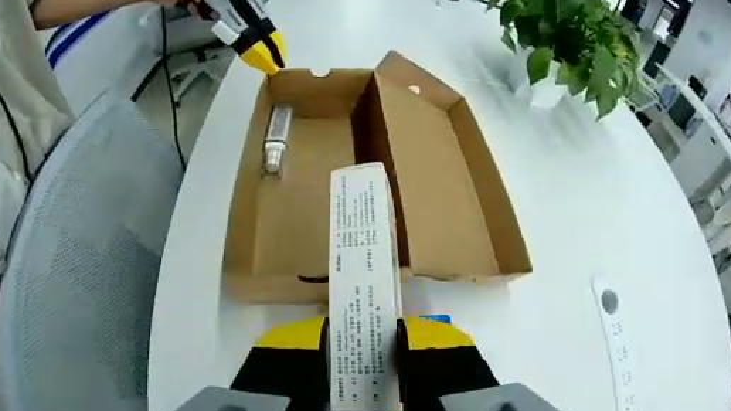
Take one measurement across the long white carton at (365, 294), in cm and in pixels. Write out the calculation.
Actual size ≈ 2.9 cm
Opposite edges: (329, 294), (400, 294)
Apparent size = 400 - 329 = 71 px
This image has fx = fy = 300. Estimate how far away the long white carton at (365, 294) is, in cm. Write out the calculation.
Distance = focal length · actual size / apparent size = 300 · 2.9 / 71 = 12.3 cm
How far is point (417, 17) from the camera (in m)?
0.791
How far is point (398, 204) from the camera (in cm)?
27.0
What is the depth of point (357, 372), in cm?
9.7
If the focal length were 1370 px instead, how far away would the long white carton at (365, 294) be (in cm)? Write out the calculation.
Distance = focal length · actual size / apparent size = 1370 · 2.9 / 71 = 56.0 cm
